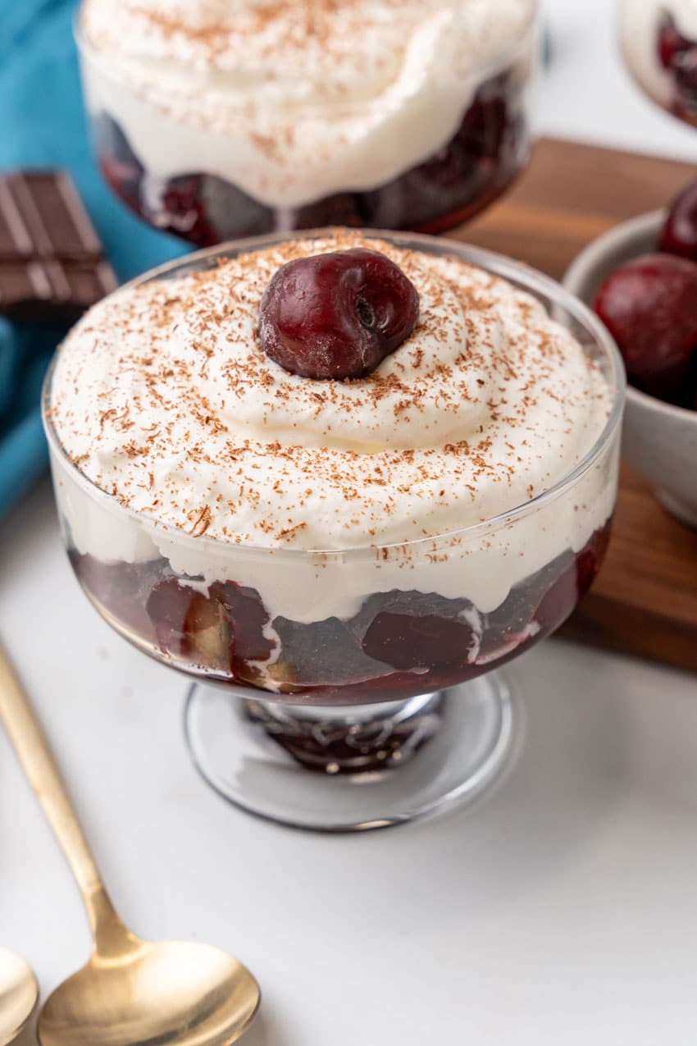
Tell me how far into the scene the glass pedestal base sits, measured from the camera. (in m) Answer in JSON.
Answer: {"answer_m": 0.349}
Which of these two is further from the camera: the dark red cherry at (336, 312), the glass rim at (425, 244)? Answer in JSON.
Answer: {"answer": "glass rim"}
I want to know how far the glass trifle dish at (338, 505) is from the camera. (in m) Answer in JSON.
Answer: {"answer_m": 0.287}
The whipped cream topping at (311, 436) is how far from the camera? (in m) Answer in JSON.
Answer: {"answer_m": 0.300}
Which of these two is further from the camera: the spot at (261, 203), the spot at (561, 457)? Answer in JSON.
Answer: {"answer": "spot at (261, 203)"}
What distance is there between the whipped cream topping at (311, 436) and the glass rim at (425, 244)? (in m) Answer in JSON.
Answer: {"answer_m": 0.071}
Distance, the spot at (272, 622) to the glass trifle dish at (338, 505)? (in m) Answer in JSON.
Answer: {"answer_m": 0.021}
